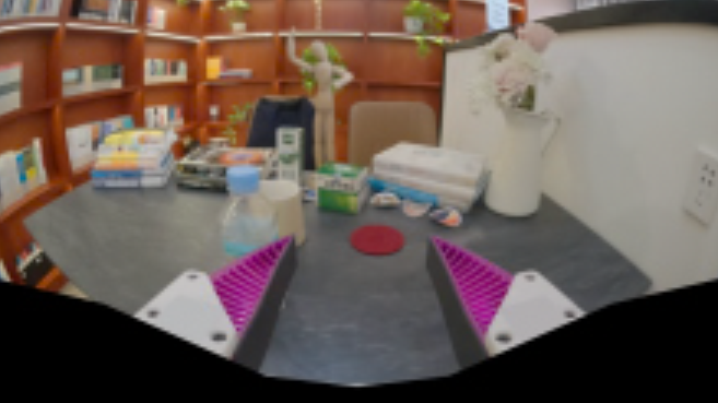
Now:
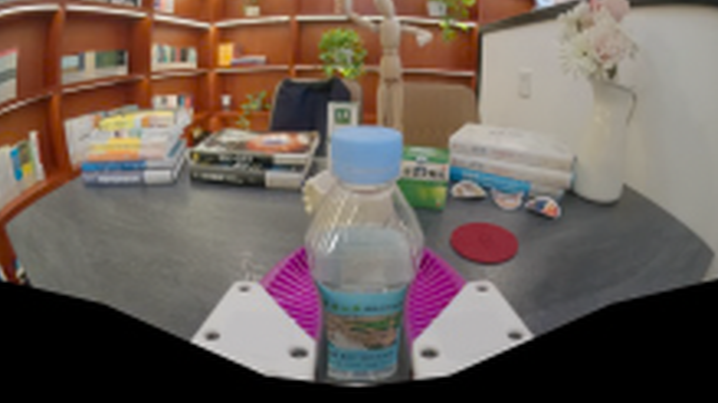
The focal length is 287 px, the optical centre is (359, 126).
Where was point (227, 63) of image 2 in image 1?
[215, 76]
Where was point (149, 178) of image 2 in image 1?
[145, 183]
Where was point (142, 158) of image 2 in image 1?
[140, 168]
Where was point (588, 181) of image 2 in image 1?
[498, 197]
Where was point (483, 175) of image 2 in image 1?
[400, 188]
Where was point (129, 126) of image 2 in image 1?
[129, 142]
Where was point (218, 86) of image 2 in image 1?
[206, 98]
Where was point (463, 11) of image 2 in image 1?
[439, 27]
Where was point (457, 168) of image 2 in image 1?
[379, 181]
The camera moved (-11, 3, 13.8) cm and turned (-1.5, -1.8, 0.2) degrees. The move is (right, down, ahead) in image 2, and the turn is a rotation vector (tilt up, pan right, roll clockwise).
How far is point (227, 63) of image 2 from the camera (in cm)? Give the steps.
In image 1: (215, 76)
Lens distortion: too large to triangulate
Depth: about 238.4 cm
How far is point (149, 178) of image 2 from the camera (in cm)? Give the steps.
In image 1: (145, 183)
Lens distortion: too large to triangulate
Depth: about 40.9 cm
